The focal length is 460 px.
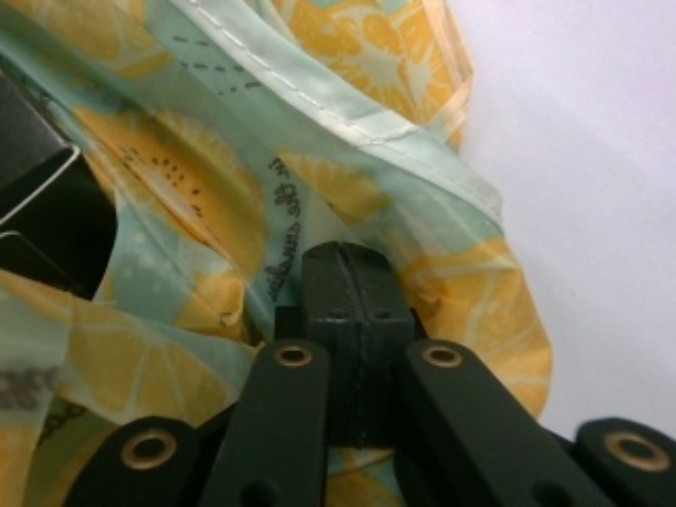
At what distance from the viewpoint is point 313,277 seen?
9.0 cm

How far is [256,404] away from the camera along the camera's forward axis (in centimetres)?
6.0

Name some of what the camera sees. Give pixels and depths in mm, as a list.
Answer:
- stitched hem (317, 104): 86 mm

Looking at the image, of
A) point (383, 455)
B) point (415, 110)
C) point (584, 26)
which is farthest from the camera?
point (584, 26)

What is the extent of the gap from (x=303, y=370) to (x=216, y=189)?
0.044 m

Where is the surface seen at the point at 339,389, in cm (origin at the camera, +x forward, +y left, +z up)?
(8.1, 0.0, -2.4)

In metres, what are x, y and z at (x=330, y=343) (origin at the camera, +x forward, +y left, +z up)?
(0.080, 0.001, -0.016)

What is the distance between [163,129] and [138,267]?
28mm

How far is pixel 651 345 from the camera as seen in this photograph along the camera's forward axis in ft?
0.406

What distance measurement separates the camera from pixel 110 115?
8.7 cm

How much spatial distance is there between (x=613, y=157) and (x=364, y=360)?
0.113 meters

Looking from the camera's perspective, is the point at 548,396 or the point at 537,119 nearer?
the point at 548,396

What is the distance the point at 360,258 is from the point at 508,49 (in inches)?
4.11

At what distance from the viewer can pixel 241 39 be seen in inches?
3.22

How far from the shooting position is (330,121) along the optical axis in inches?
3.37

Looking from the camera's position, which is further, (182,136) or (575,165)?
(575,165)

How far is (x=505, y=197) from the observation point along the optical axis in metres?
0.133

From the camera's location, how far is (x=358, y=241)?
0.101 metres
